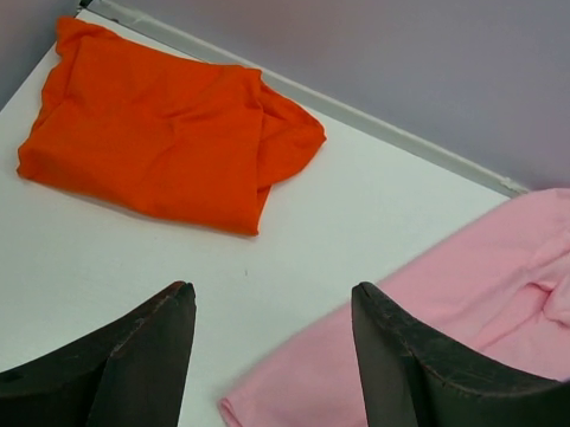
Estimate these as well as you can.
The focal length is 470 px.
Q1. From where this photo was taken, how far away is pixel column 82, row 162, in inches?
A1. 16.7 in

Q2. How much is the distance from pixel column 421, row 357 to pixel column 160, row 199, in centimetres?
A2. 38.8 cm

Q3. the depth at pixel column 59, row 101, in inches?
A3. 18.5 in

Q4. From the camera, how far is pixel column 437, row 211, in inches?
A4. 22.6 in

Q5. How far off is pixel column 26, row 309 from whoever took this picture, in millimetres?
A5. 381 mm

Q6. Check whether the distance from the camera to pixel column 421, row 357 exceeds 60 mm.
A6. Yes

